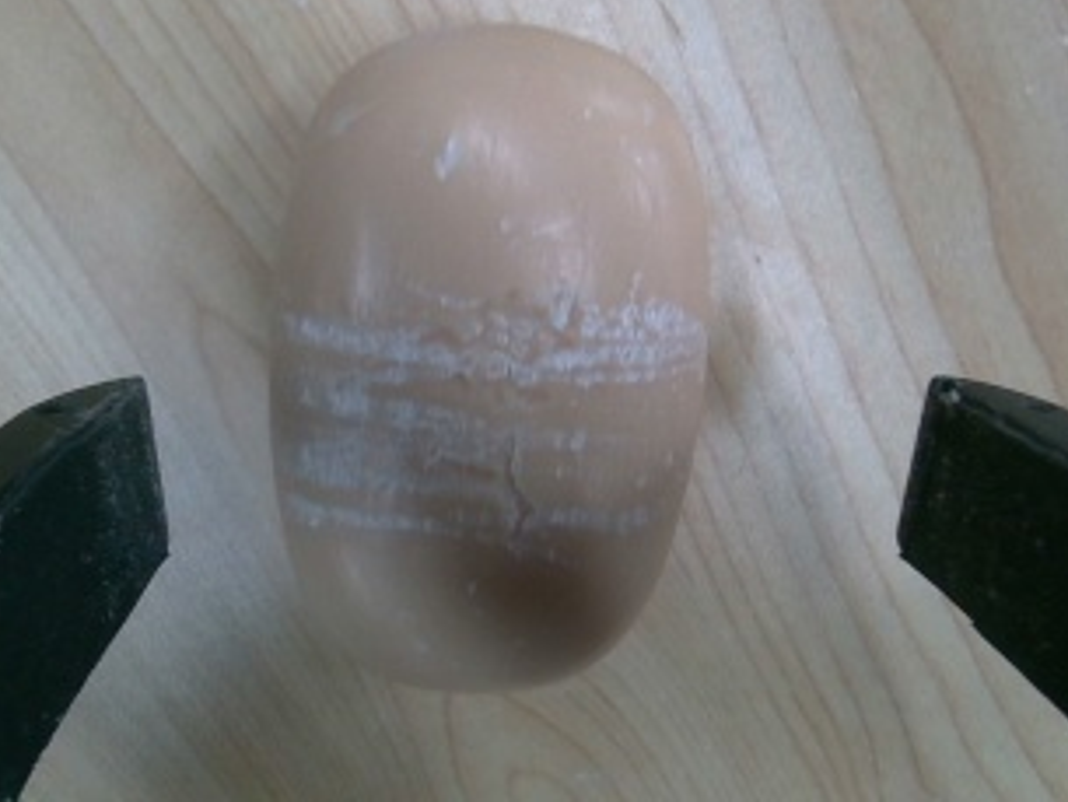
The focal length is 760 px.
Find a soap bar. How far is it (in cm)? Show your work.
Pixel: (488, 383)
Edges: (465, 689), (513, 25)
Span in the image = sqrt((513 - 465)^2 + (689 - 25)^2) = 666 px
Physical span: about 8.0 cm
Depth = focal length * physical span / span in the image = 760 * 8.0 / 666 = 9.1 cm
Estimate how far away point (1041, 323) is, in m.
0.120
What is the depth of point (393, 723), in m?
0.132
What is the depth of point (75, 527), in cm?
7.2
